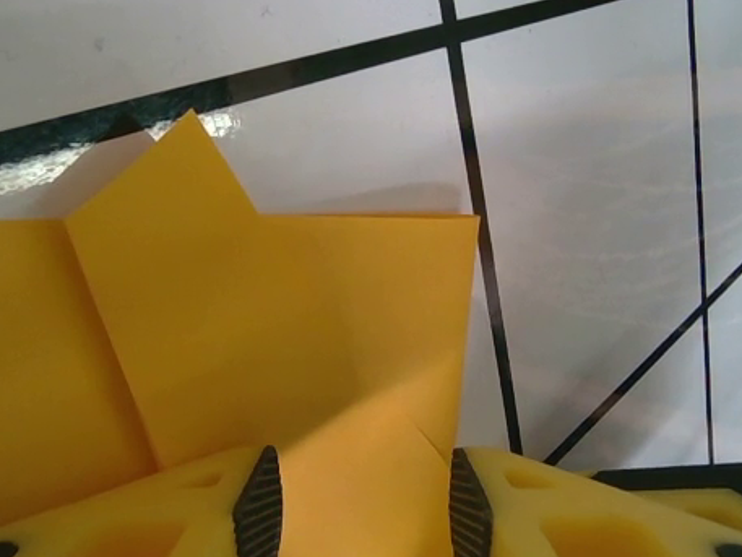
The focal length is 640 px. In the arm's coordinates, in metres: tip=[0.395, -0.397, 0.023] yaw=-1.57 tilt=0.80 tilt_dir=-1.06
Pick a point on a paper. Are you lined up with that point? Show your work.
Paper: at (245, 319)
Where the gripper would land if it went straight down: (316, 450)
Offset right in the image ≈ -0.012 m
Offset up in the image ≈ 0.023 m
Image right, in the arm's axes = (cos(yaw), sin(yaw)) = (cos(-1.57), sin(-1.57)) = (0.001, -1.000)
Image up, in the arm's axes = (-sin(yaw), cos(yaw)) = (1.000, 0.001)
Move = offset right × image right + offset up × image up = -0.012 × (0.001, -1.000) + 0.023 × (1.000, 0.001) = (0.023, 0.012) m
New position = tip + move = (0.395, -0.397) + (0.023, 0.012) = (0.418, -0.385) m
Distance to move = √(0.023² + 0.012²) = 0.026 m
Lined up (within 0.02 m)? 0.026 ≥ 0.02, so no
